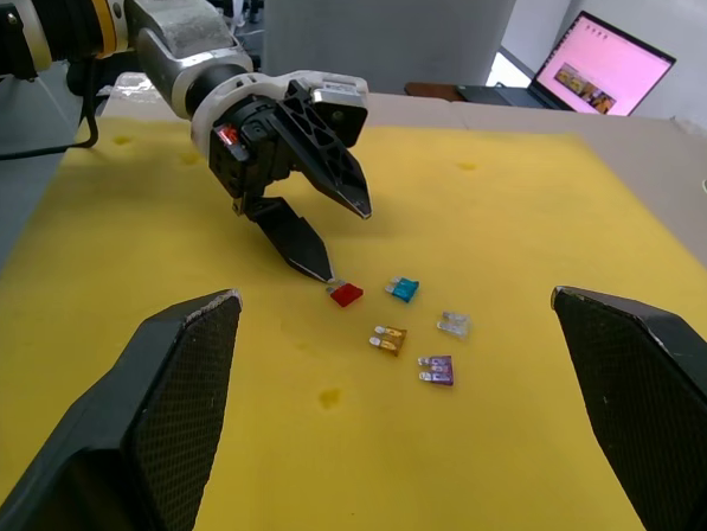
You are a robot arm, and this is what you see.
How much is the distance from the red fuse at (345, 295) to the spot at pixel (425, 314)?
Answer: 2.0 in or so.
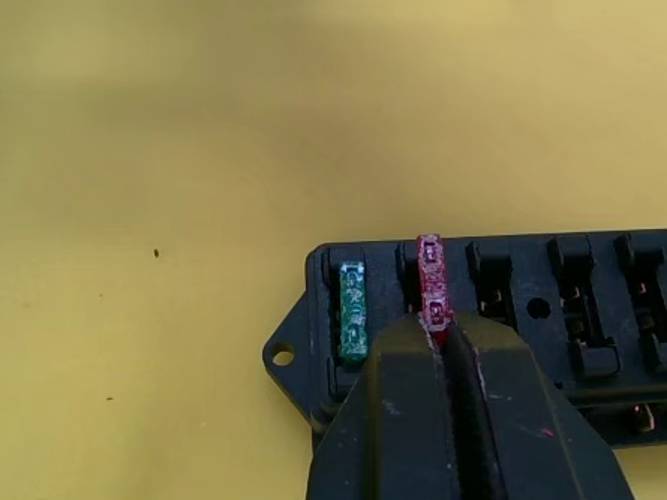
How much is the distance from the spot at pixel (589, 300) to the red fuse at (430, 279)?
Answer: 1.7 in or so.
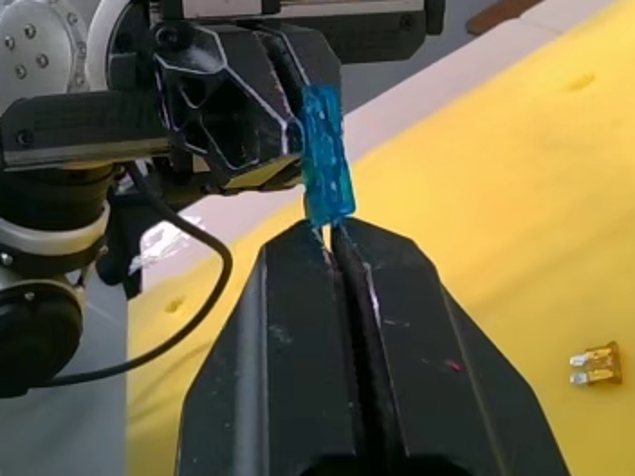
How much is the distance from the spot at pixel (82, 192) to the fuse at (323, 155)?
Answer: 9.0 in or so.
